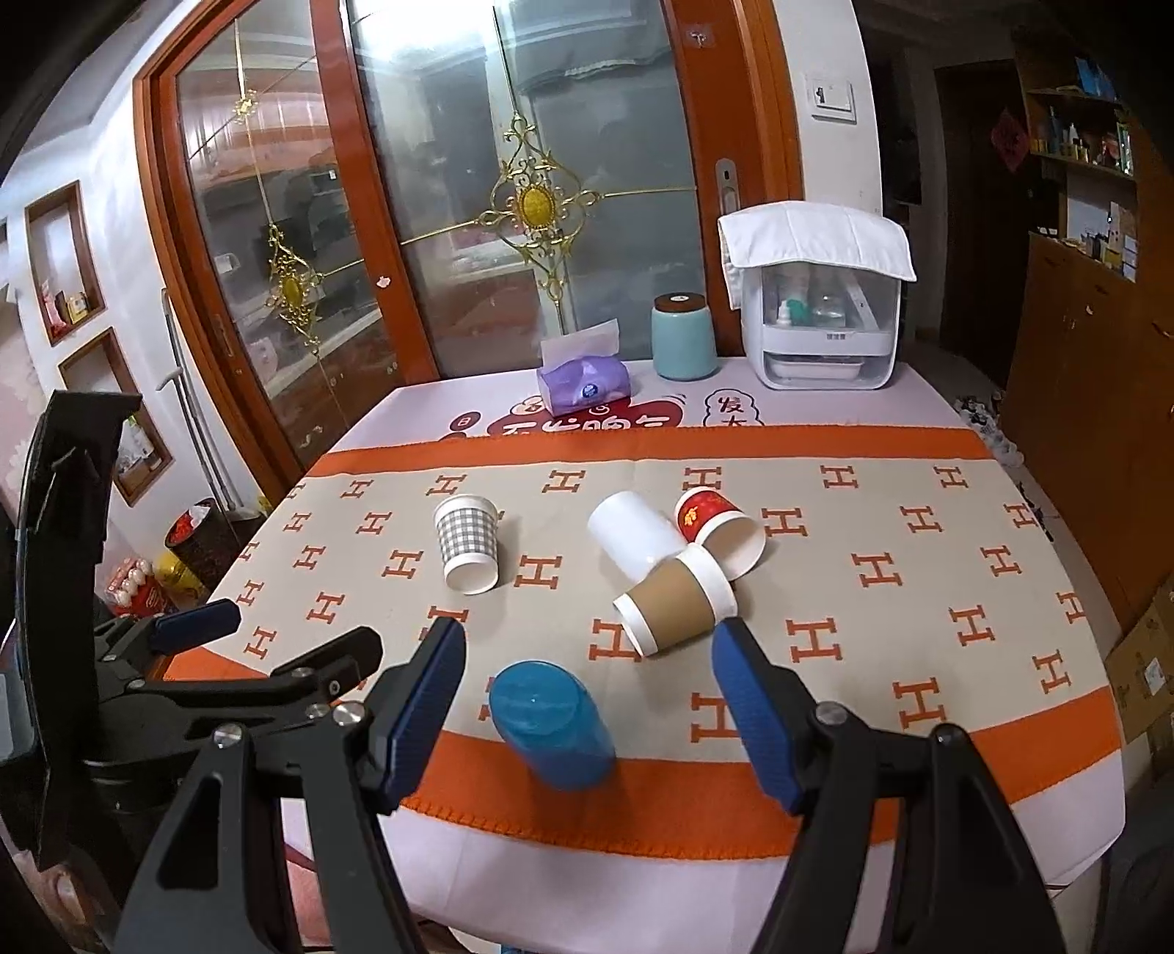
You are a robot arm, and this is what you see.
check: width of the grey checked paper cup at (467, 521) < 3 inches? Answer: Yes
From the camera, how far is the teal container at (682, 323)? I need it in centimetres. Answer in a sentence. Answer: Seen from the camera, the teal container at (682, 323) lies at a depth of 66.7 centimetres.
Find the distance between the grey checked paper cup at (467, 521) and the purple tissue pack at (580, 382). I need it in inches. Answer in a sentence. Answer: The actual distance between the grey checked paper cup at (467, 521) and the purple tissue pack at (580, 382) is close to 13.3 inches.
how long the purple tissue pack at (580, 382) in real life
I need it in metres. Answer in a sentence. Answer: The physical length of the purple tissue pack at (580, 382) comes to roughly 0.142 metres.
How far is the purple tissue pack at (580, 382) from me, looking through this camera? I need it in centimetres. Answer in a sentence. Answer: The purple tissue pack at (580, 382) is at a depth of 68.4 centimetres.
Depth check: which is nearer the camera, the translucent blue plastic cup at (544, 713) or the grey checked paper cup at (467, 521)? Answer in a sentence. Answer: When the translucent blue plastic cup at (544, 713) and the grey checked paper cup at (467, 521) are compared by distance to the camera, the closer is the translucent blue plastic cup.
